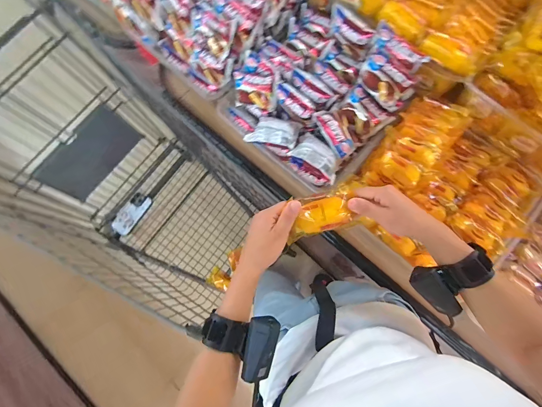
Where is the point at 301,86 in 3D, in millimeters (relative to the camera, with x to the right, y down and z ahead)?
(61, -229, 556)

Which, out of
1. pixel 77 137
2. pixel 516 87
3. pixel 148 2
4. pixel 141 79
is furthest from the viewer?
pixel 141 79

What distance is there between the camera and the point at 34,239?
25.57 inches

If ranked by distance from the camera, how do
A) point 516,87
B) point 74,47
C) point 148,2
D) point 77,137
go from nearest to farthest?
point 516,87 → point 148,2 → point 74,47 → point 77,137

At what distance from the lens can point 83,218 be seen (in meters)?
0.925

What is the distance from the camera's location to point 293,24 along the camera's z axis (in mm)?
582

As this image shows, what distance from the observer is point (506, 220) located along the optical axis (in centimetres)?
47.8

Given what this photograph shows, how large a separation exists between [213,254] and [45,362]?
93.9cm

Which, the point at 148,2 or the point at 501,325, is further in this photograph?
the point at 148,2

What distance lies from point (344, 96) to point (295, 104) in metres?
0.106

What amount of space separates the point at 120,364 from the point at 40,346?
0.371 metres

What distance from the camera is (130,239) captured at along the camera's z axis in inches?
38.99

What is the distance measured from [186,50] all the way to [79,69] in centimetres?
30.8

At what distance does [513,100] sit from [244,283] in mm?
574

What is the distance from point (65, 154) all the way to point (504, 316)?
3.304 feet

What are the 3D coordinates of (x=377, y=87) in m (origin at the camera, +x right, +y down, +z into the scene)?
(0.202, -0.219, 0.525)

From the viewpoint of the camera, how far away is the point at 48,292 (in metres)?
1.259

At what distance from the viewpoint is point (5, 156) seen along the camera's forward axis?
720 mm

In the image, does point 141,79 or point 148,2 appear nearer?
point 148,2

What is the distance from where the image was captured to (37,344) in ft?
4.221

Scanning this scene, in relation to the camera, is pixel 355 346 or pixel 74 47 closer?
pixel 355 346

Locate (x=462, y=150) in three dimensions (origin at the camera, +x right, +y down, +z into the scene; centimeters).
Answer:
(38.3, -10.6, 54.4)

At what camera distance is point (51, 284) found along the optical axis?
1249mm
